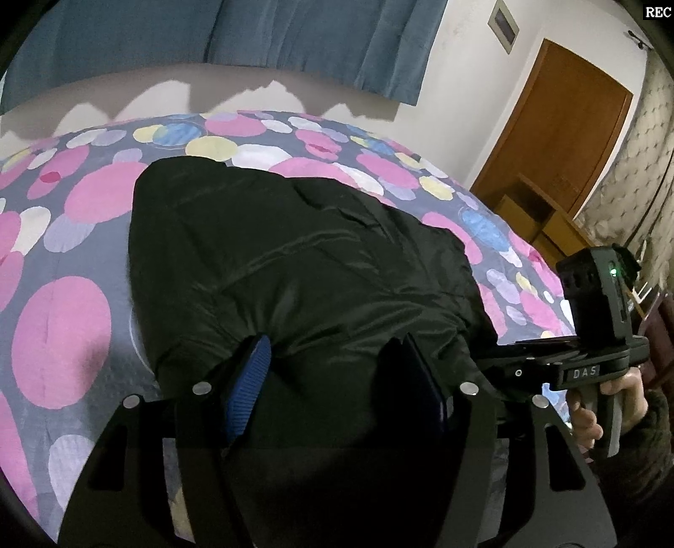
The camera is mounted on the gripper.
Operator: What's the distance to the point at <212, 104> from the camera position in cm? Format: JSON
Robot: {"value_cm": 60.2}
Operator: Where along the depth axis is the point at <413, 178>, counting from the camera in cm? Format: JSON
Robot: {"value_cm": 61.5}
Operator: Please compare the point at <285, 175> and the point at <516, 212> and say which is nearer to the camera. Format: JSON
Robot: {"value": "point at <285, 175>"}
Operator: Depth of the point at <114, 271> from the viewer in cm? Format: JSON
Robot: {"value_cm": 18.8}
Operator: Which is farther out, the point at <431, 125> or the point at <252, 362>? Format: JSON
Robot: {"value": "point at <431, 125>"}
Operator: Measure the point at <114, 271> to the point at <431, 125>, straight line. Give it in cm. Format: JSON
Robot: {"value_cm": 146.0}
